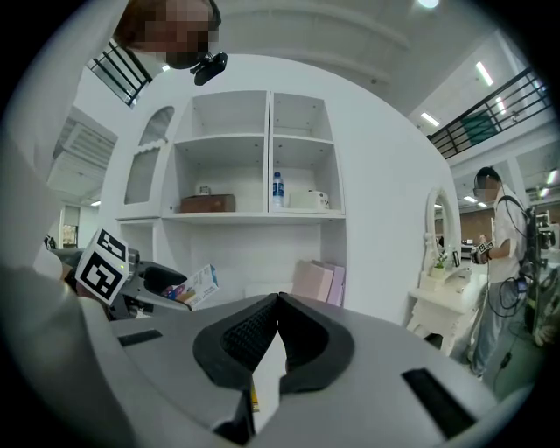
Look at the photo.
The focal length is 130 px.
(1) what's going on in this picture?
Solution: a fisheye view from a gripper facing a white shelf unit with a few items on it, while another gripper on the left is by a colourful package and a person stands near a white dressing table on the right.
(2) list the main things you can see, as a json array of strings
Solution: ["white shelving unit", "brown box", "water bottle", "pink box", "purple box", "black and white square markers", "gripper jaws", "white dressing table", "mirror", "plant", "people", "railings", "ceiling lights"]
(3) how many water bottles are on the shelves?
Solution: just one
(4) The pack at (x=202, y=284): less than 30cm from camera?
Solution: yes
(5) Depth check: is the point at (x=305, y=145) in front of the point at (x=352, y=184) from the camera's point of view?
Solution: yes
